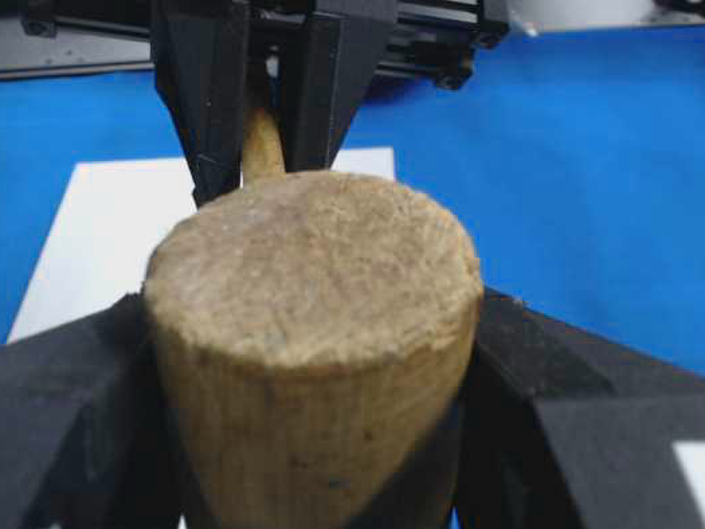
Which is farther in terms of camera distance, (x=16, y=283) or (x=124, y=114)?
(x=124, y=114)

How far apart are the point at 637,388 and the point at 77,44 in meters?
0.708

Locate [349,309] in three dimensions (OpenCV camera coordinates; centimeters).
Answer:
(0.0, 0.5, 9.4)

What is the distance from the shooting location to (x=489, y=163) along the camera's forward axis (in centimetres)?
56.8

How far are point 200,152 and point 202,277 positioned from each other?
0.131 meters

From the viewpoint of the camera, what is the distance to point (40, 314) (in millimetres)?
473

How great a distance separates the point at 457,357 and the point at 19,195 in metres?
0.524

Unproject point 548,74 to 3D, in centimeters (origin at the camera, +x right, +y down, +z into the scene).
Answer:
(14.7, -14.3, 64.6)

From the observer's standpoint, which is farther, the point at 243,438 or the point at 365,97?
the point at 365,97

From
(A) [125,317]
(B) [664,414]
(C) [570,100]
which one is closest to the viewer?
(B) [664,414]

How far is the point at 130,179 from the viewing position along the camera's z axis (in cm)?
56.6

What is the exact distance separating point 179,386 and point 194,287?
11 mm

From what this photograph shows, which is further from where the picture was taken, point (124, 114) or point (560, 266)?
point (124, 114)

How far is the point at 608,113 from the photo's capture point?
604 mm

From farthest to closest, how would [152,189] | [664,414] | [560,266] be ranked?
[152,189] → [560,266] → [664,414]

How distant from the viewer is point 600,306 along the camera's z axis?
469 mm

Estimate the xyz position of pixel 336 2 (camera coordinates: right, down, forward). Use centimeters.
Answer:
(-0.4, -7.0, 22.8)

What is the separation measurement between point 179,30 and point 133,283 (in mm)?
294

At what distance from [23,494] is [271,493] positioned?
0.089ft

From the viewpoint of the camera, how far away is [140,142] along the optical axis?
60.3cm

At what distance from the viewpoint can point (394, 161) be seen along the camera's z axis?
57.4 cm

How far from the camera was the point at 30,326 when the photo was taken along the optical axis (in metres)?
0.467

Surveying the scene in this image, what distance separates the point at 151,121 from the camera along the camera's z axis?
0.623 metres
